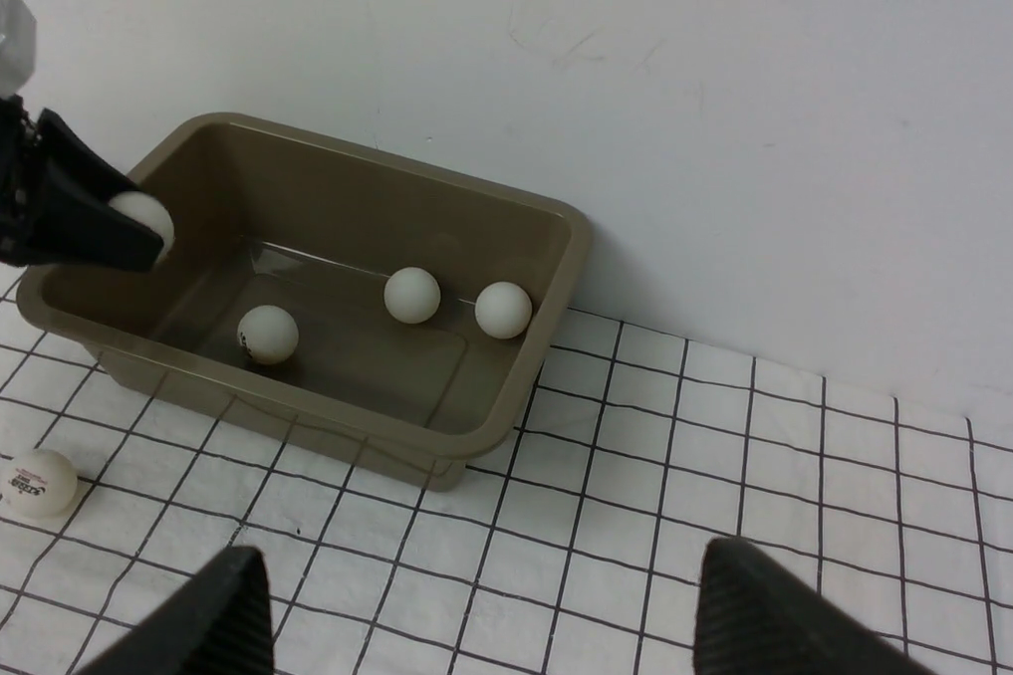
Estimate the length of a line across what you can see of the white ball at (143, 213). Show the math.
Real span ≈ 3.8 cm
Edges: (125, 192), (171, 247)
Apparent span = √((171 − 125)² + (247 − 192)²) = 72 px
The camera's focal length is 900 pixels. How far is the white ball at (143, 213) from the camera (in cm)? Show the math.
Depth = focal length × real span ÷ apparent span = 900 × 3.8 ÷ 72 = 47.5 cm
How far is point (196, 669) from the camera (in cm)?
8.9
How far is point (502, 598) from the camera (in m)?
0.517
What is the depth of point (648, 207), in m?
0.594
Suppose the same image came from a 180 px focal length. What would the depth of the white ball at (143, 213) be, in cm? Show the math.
Depth = focal length × real span ÷ apparent span = 180 × 3.8 ÷ 72 = 9.5 cm
